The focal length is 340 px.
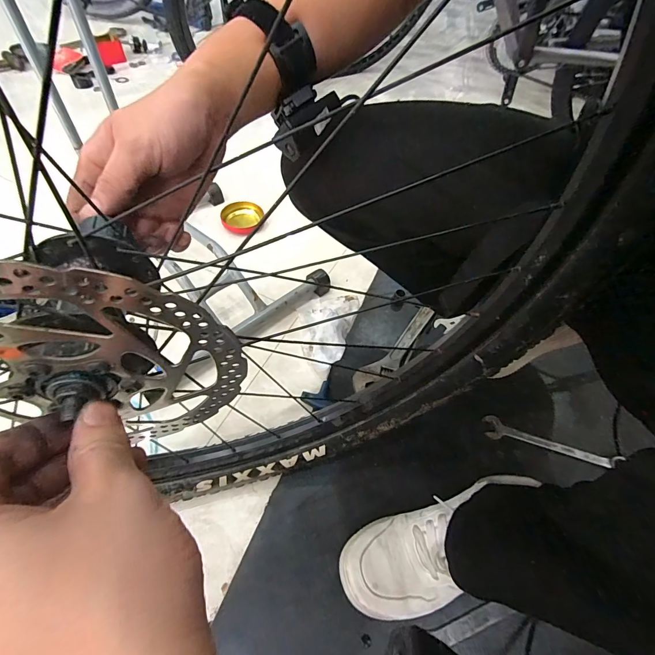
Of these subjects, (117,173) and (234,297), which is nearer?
(117,173)

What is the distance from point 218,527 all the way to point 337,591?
0.574ft

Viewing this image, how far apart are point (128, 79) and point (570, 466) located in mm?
1722

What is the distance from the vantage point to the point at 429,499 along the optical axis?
0.481 m

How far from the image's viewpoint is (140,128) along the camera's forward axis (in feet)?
0.729

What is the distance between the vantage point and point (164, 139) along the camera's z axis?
22.5 cm

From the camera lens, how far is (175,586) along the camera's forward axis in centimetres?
9.7

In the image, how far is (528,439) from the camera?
55.1cm

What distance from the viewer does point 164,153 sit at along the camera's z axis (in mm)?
227

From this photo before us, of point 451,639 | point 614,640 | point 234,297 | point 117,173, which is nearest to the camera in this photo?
point 117,173

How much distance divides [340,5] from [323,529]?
56.4 cm

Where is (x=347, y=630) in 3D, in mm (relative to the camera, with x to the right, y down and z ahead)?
(24, 360, 406)

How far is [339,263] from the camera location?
0.738m

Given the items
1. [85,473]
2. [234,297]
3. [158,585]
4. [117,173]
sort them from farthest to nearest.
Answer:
[234,297] > [117,173] > [85,473] > [158,585]

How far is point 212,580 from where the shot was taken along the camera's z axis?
1.403ft

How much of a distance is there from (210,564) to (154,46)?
5.888 ft

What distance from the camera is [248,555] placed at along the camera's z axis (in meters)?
0.446

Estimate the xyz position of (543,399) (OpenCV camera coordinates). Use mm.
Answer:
(379, 126, 600)

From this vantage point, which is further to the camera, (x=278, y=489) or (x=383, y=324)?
(x=383, y=324)

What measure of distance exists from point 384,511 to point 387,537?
7.3cm

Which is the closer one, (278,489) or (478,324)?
(478,324)

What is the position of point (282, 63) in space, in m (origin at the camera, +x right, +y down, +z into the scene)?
(-0.036, -0.212, 0.274)

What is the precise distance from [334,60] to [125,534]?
0.366 m
